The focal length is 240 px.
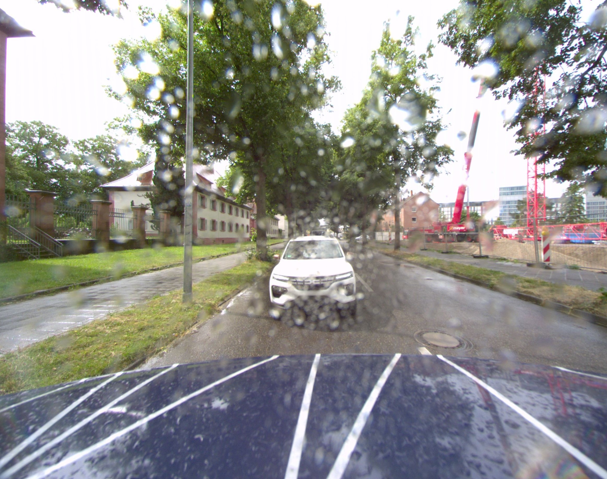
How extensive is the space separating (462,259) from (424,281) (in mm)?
6651

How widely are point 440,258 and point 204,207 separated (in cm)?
2858

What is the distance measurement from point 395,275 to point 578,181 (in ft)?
19.1

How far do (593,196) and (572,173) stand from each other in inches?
35.3

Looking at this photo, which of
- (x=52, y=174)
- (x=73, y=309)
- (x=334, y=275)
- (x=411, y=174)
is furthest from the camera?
(x=52, y=174)

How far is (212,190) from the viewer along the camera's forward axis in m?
34.0

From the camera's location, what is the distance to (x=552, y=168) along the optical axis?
5603 mm

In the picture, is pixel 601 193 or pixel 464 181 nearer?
pixel 601 193

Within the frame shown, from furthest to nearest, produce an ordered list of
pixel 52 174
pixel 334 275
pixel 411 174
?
pixel 52 174
pixel 411 174
pixel 334 275

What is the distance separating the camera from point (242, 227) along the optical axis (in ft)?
153

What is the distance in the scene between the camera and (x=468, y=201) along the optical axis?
140 feet

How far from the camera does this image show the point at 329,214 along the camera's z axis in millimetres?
74816

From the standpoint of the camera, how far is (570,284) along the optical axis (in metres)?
6.44

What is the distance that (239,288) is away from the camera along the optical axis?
23.6 feet

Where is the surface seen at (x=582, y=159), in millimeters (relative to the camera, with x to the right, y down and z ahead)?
(7011, -2000, 5480)

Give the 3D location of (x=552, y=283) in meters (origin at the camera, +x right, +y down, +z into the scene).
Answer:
(7.39, 1.32, 6.58)

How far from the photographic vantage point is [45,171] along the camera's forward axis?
30.4m

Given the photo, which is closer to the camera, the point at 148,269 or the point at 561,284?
the point at 561,284

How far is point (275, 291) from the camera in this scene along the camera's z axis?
4024mm

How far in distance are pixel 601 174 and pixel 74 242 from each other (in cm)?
2378

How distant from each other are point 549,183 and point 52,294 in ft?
42.3

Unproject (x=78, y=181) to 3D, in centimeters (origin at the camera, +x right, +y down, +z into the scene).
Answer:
(-3022, -789, 3396)

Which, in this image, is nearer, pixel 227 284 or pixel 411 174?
pixel 227 284
